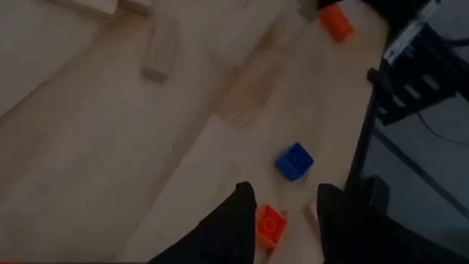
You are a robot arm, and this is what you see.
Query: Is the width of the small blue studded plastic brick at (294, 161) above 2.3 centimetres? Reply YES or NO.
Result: YES
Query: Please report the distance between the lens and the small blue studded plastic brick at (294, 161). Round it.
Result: 36 centimetres
